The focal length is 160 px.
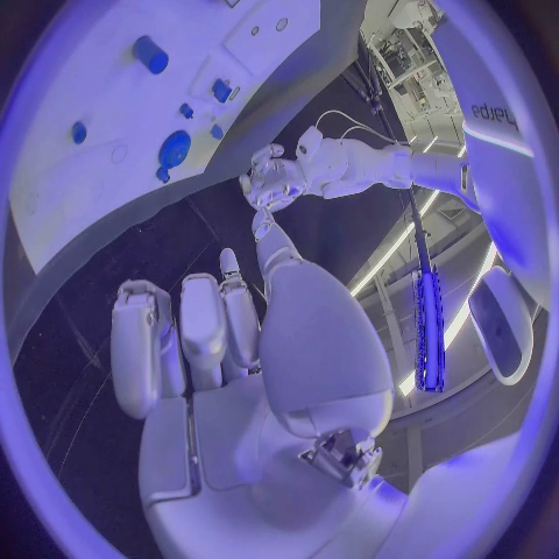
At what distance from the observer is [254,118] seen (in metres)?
0.339

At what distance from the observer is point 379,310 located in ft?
8.275

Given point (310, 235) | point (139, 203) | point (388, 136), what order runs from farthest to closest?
point (310, 235) → point (388, 136) → point (139, 203)

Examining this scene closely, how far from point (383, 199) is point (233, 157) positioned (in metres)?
1.204

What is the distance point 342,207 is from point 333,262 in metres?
0.364

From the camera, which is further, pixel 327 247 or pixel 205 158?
pixel 327 247

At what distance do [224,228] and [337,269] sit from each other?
3.042 feet

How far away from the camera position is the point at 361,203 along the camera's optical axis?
1050mm

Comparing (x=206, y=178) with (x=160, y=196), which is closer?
(x=160, y=196)

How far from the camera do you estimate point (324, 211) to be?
3.504ft

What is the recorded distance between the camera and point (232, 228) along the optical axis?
3.043 feet

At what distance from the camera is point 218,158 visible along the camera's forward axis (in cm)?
38.1

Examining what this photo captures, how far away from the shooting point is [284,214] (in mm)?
1054

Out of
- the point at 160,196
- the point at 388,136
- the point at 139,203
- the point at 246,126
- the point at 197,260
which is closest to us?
the point at 139,203

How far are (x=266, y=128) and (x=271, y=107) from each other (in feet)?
0.390

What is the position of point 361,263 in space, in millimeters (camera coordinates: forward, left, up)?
(1257, -770, 109)

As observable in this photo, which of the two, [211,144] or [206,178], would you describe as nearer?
[211,144]

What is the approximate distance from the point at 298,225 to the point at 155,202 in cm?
95.4

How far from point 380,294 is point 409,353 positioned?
39.86 inches

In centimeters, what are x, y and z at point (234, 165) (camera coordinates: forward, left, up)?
(54.0, 15.3, 35.3)

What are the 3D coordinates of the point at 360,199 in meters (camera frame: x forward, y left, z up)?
(1.036, -0.658, 0.486)

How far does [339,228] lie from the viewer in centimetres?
113.0

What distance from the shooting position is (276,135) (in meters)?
0.616
